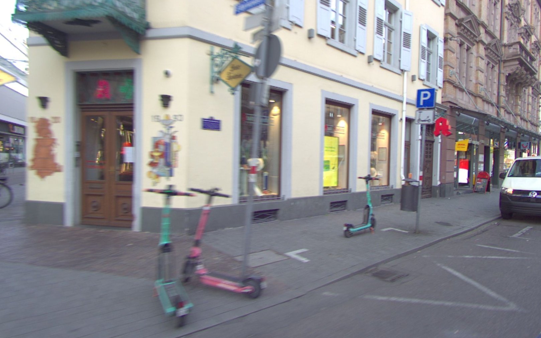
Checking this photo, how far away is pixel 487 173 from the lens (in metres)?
16.6

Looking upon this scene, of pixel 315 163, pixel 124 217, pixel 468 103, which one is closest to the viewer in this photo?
pixel 124 217

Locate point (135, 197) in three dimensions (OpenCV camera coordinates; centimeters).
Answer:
(-262, 53, 661)

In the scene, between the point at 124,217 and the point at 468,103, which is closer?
the point at 124,217

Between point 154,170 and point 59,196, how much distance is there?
226cm

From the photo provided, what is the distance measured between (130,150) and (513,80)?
25455 millimetres

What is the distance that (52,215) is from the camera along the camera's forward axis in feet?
23.2

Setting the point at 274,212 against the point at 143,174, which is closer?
the point at 143,174

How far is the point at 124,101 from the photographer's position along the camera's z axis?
6.72 metres

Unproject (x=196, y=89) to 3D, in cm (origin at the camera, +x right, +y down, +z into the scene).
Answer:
(-139, -147, 641)

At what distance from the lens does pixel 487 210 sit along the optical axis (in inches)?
426

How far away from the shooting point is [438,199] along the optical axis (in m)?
13.0

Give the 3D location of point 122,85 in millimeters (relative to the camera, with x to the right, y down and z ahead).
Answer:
(-3073, -1677, 7045)

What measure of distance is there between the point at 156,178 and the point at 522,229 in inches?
336

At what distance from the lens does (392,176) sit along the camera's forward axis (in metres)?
11.8

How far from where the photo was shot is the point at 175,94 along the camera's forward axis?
6.35 meters

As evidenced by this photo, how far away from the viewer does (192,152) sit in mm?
6405

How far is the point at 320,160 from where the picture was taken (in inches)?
351

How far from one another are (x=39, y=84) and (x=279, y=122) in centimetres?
516

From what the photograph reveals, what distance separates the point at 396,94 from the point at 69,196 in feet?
32.9

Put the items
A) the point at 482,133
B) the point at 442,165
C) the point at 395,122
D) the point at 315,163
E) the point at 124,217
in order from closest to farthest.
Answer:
the point at 124,217 → the point at 315,163 → the point at 395,122 → the point at 442,165 → the point at 482,133

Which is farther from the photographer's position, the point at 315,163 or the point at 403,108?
the point at 403,108

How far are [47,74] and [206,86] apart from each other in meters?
3.40
